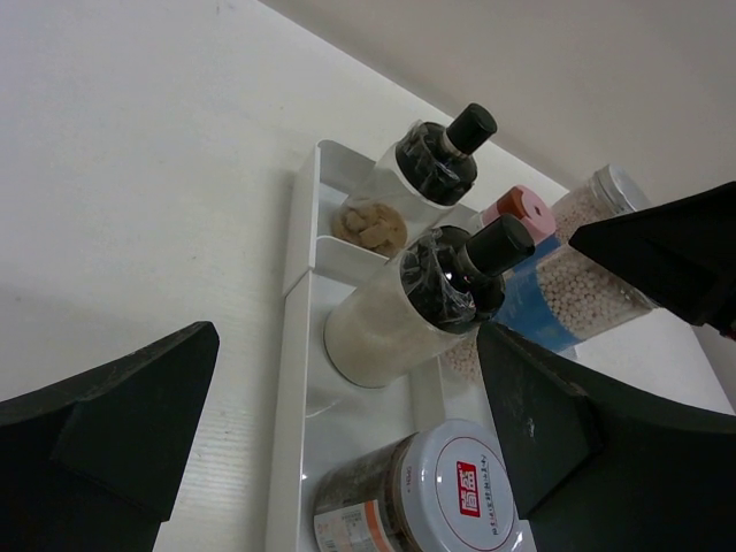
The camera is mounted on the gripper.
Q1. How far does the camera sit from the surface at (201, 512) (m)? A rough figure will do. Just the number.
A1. 0.21

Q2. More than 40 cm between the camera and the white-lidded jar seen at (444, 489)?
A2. no

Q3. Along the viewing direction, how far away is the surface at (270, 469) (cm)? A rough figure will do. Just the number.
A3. 24

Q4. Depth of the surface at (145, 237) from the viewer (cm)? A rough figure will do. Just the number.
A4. 27

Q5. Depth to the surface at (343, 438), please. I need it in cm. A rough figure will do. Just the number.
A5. 27

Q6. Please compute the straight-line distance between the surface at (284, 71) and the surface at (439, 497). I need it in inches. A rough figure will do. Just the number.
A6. 17

